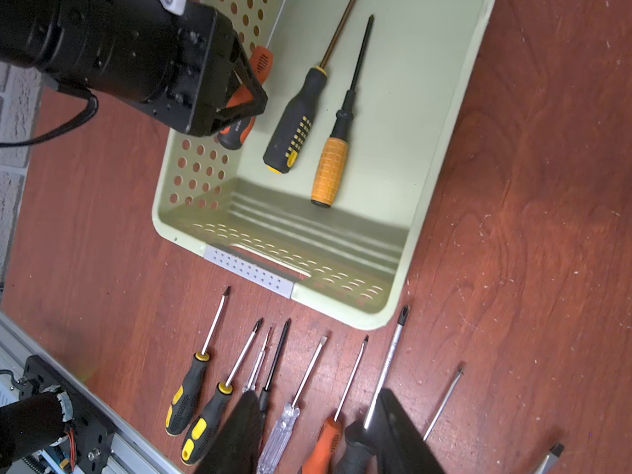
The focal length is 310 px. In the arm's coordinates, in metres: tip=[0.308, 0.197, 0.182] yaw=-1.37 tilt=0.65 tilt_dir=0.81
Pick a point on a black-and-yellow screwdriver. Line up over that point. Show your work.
Black-and-yellow screwdriver: at (204, 427)
Going straight down, the gripper lands at: (407, 314)
Gap right in the picture ≈ -0.201 m
Gap up in the picture ≈ -0.120 m
Picture right, in the arm's axes = (cos(yaw), sin(yaw)) = (cos(-1.37), sin(-1.37)) = (0.199, -0.980)
Picture up, in the arm's axes = (-sin(yaw), cos(yaw)) = (0.980, 0.199)
Move = gap right × picture right + gap up × picture up = -0.201 × (0.199, -0.980) + (-0.120) × (0.980, 0.199) = (-0.158, 0.173) m
Goal = tip + move = (0.308, 0.197) + (-0.158, 0.173) = (0.150, 0.370) m
Length of the move = √((-0.158)² + 0.173²) = 0.234 m
Already lined up (within 0.02 m)? 0.234 ≥ 0.02, so no
